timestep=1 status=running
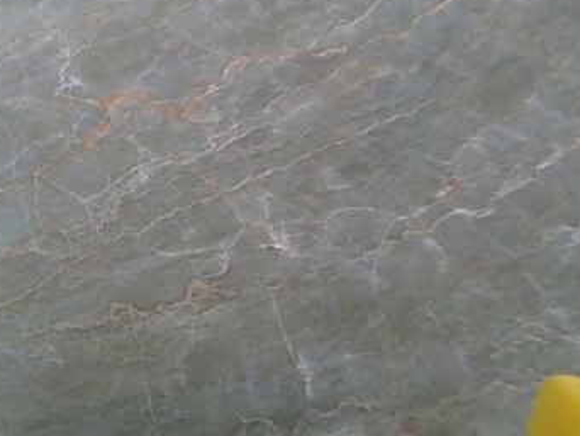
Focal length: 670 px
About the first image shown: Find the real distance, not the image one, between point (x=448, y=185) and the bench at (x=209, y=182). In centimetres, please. 7.6
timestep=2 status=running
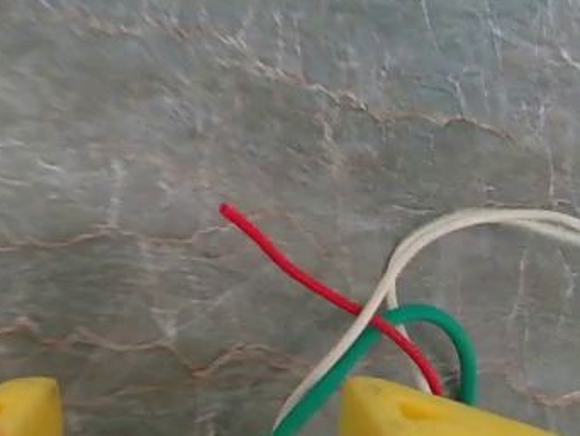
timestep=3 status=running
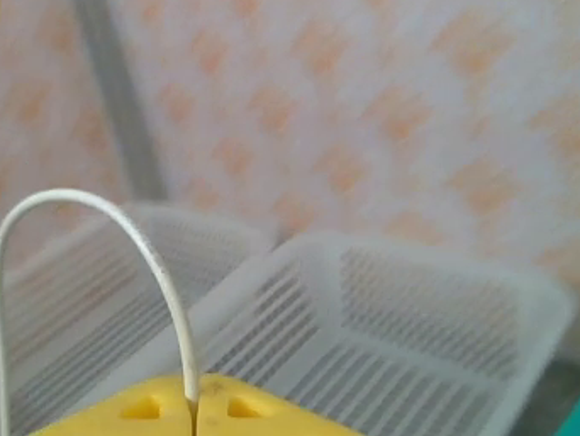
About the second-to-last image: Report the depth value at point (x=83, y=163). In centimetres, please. 11.8
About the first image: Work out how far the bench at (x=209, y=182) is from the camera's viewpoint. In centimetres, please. 21.3
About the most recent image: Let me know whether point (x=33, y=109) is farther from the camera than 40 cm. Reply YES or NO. YES
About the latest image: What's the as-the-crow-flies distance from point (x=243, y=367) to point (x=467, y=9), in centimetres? 35.6
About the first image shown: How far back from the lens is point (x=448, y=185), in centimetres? 21.8
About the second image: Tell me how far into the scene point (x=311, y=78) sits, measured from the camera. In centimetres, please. 13.6
